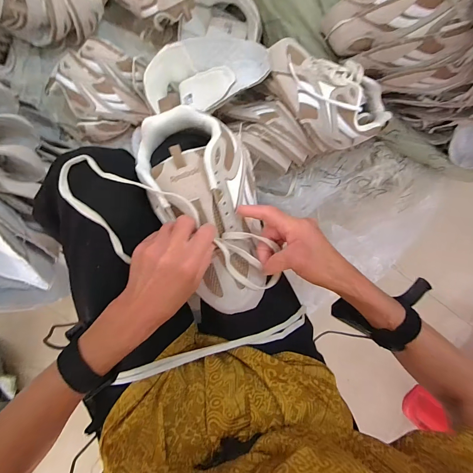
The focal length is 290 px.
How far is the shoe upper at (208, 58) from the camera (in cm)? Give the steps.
Edges: (143, 75), (270, 71)
Real size ≈ 24.9 cm
Apparent size = √((270 − 143)² + (75 − 71)²) = 127 px
Distance = focal length × real size / apparent size = 290 × 24.9 / 127 = 56.9 cm
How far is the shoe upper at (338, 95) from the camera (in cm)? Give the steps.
Edges: (287, 37), (363, 141)
Real size ≈ 22.6 cm
Apparent size = √((363 − 287)² + (141 − 37)²) = 129 px
Distance = focal length × real size / apparent size = 290 × 22.6 / 129 = 50.8 cm
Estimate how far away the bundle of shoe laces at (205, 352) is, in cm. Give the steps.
Edges: (113, 385), (305, 315)
Real size ≈ 27.8 cm
Apparent size = √((305 − 113)² + (385 − 315)²) = 204 px
Distance = focal length × real size / apparent size = 290 × 27.8 / 204 = 39.5 cm
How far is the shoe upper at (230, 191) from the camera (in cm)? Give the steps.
Edges: (166, 111), (256, 306)
Real size ≈ 25.7 cm
Apparent size = √((256 − 166)² + (306 − 111)²) = 215 px
Distance = focal length × real size / apparent size = 290 × 25.7 / 215 = 34.7 cm
